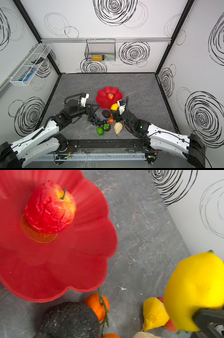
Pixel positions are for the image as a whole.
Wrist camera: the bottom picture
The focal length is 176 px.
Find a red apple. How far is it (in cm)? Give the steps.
Pixel: (49, 210)
Endpoints: (38, 232), (63, 189)
Apparent size = √((63 - 38)² + (232 - 189)²) = 50 px
Actual size ≈ 7.3 cm
Distance from the camera = focal length × actual size / apparent size = 176 × 7.3 / 50 = 25.7 cm
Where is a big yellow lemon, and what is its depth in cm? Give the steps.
Pixel: (196, 290)
Endpoints: (169, 317), (223, 262)
Apparent size = √((223 - 169)² + (317 - 262)²) = 77 px
Actual size ≈ 8.0 cm
Distance from the camera = focal length × actual size / apparent size = 176 × 8.0 / 77 = 18.3 cm
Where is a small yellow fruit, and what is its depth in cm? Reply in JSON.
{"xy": [153, 313], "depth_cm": 34.7}
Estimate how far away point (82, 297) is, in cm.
29.9
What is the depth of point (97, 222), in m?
0.349
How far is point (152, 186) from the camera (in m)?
0.700
